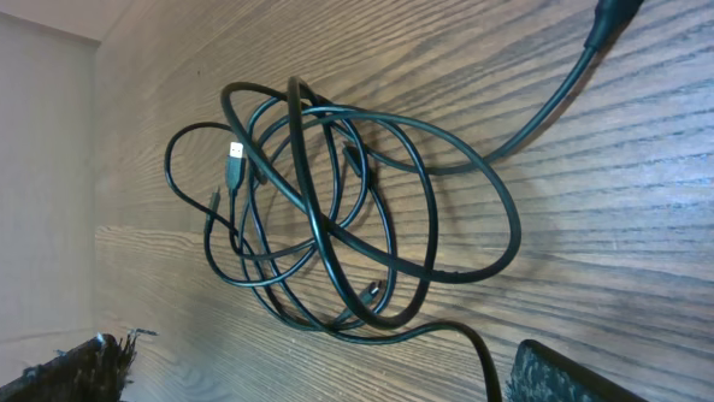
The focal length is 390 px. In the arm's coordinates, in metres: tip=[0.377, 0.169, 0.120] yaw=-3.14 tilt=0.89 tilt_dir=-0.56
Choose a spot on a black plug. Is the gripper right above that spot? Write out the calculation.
Black plug: pixel (608, 25)
Going straight down, the gripper lands at: (524, 289)
Error right in the picture ≈ 0.034 m
Error up in the picture ≈ 0.111 m
Picture right, in the arm's axes = (cos(yaw), sin(yaw)) = (cos(-3.14), sin(-3.14)) = (-1.000, -0.002)
Picture up, in the arm's axes = (-sin(yaw), cos(yaw)) = (0.002, -1.000)
Move = error right × picture right + error up × picture up = 0.034 × (-1.000, -0.002) + 0.111 × (0.002, -1.000) = (-0.034, -0.111) m
Goal = tip + move = (0.377, 0.169) + (-0.034, -0.111) = (0.343, 0.058) m
Distance to move = √((-0.034)² + (-0.111)²) = 0.116 m
Lined up (within 0.02 m)? 0.116 ≥ 0.02, so no
